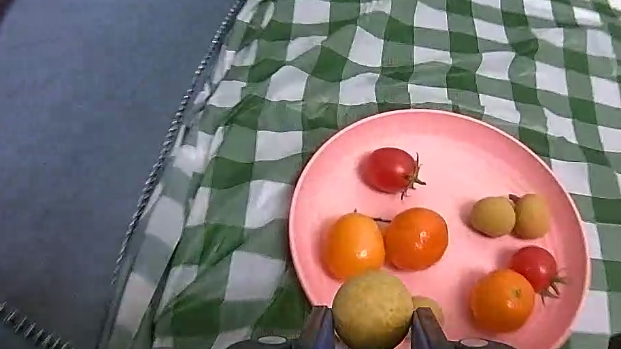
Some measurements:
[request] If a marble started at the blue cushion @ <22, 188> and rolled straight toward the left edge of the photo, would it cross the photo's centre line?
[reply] no
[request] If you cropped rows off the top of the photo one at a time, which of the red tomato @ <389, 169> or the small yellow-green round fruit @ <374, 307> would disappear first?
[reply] the red tomato
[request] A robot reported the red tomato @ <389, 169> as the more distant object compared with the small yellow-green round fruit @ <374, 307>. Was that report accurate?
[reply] yes
